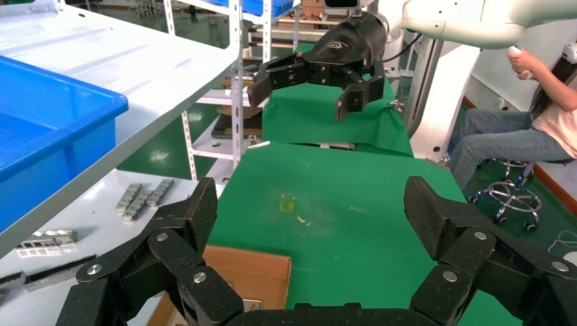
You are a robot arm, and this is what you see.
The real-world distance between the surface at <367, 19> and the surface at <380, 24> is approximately 0.022 m.
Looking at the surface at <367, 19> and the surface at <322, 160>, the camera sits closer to the surface at <367, 19>.
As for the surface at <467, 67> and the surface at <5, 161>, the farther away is the surface at <467, 67>.
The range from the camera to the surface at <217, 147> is 1.924 m.
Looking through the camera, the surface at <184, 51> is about 0.740 m away.
